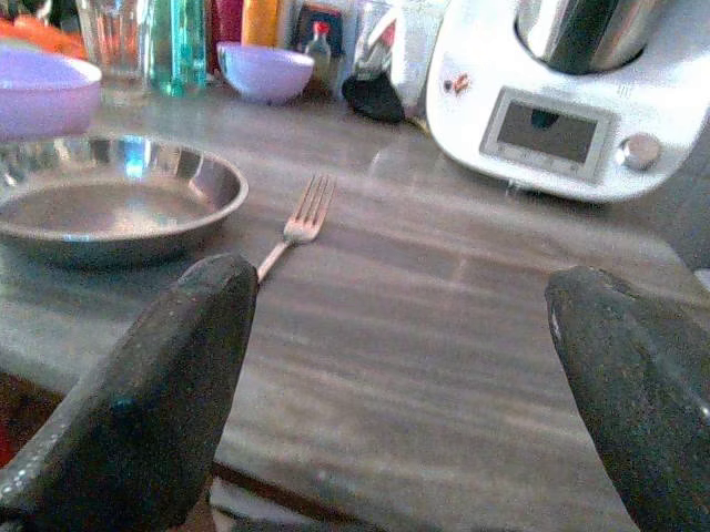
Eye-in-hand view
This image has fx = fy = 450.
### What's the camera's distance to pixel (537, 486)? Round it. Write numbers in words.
Sixteen centimetres

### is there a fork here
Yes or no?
Yes

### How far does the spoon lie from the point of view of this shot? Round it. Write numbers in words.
Not found

